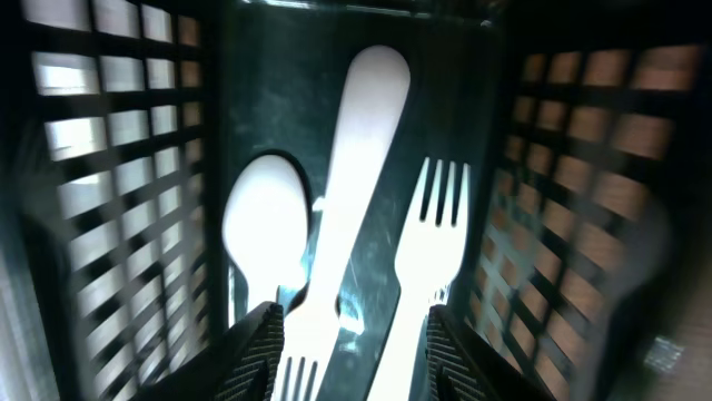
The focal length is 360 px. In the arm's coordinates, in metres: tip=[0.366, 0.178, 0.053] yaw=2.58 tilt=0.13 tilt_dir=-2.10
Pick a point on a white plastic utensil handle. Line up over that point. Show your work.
White plastic utensil handle: at (376, 85)
Going straight down, the gripper lands at: (353, 246)
Offset right in the image ≈ 0.008 m
Offset up in the image ≈ 0.062 m
Image right, in the arm's axes = (cos(yaw), sin(yaw)) = (cos(2.58), sin(2.58)) = (-0.846, 0.533)
Image up, in the arm's axes = (-sin(yaw), cos(yaw)) = (-0.533, -0.846)
Move = offset right · image right + offset up · image up = 0.008 · (-0.846, 0.533) + 0.062 · (-0.533, -0.846) = (-0.040, -0.048) m
New position = tip + move = (0.366, 0.178) + (-0.040, -0.048) = (0.326, 0.130) m
Distance to move = √((-0.040)² + (-0.048)²) = 0.062 m
Lined up to begin with (within 0.02 m)? 0.062 ≥ 0.02, so no
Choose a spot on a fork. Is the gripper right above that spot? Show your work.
Fork: at (431, 245)
Going straight down, the gripper lands at: (353, 246)
Offset right in the image ≈ 0.032 m
Offset up in the image ≈ 0.000 m
Image right, in the arm's axes = (cos(yaw), sin(yaw)) = (cos(2.58), sin(2.58)) = (-0.846, 0.533)
Image up, in the arm's axes = (-sin(yaw), cos(yaw)) = (-0.533, -0.846)
Move = offset right · image right + offset up · image up = 0.032 · (-0.846, 0.533) + 0.000 · (-0.533, -0.846) = (-0.027, 0.017) m
New position = tip + move = (0.366, 0.178) + (-0.027, 0.017) = (0.339, 0.195) m
Distance to move = √((-0.027)² + 0.017²) = 0.032 m
Lined up (within 0.02 m)? 0.032 ≥ 0.02, so no
